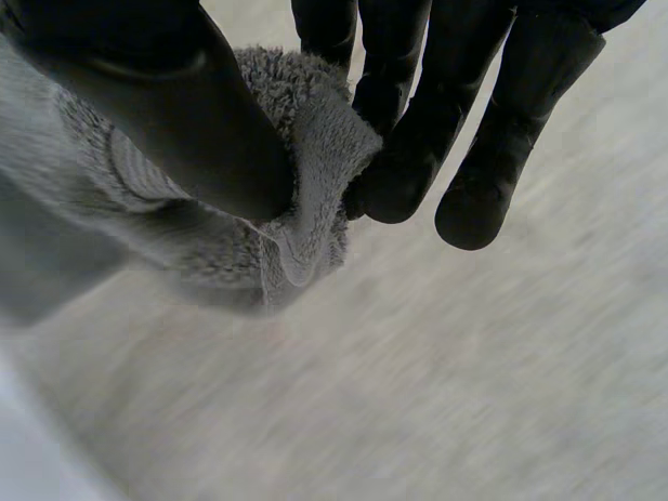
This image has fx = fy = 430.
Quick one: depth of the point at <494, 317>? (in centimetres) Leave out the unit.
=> 48.3
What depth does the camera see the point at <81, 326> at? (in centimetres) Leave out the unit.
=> 58.2
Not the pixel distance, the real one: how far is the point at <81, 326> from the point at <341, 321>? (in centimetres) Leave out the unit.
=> 36.3
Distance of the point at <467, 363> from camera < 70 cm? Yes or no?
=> yes
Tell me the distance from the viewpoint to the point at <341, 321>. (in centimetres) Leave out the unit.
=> 51.6
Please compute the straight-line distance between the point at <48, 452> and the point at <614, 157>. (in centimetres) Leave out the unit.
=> 75.3
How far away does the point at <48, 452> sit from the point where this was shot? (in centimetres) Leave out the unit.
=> 50.7
